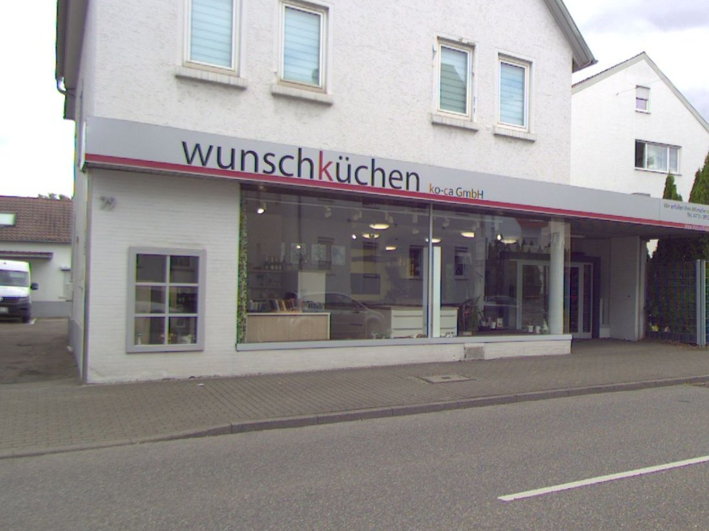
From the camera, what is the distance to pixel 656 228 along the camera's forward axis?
1611 cm

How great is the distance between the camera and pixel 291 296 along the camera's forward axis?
11.5 metres

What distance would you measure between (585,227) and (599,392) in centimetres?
815

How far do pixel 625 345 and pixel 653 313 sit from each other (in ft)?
12.1

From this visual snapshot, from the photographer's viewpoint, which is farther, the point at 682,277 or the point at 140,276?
the point at 682,277

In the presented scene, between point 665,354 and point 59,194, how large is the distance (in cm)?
3578

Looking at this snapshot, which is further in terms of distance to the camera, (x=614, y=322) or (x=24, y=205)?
(x=24, y=205)

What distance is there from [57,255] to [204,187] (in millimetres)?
28551

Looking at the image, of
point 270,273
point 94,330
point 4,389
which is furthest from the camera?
point 270,273

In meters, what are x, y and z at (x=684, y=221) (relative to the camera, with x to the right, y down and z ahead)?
(7.84, -1.02, 14.24)

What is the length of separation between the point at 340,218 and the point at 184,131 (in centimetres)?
742

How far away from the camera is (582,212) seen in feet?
42.4

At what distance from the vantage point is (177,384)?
9.44 meters

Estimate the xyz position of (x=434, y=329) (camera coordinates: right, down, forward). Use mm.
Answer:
(1533, 1171, 11952)

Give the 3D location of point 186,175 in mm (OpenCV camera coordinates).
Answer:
(-2498, -1310, 10213)

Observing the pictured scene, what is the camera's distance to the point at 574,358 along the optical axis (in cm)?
1199

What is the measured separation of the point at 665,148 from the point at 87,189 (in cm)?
3011

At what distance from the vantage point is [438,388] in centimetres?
920

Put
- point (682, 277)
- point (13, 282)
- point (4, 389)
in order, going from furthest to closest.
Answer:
point (13, 282)
point (682, 277)
point (4, 389)

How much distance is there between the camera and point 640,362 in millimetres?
11577

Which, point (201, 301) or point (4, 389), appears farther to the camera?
point (201, 301)

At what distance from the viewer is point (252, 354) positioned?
10.6 m

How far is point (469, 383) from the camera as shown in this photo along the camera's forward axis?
9.45 m
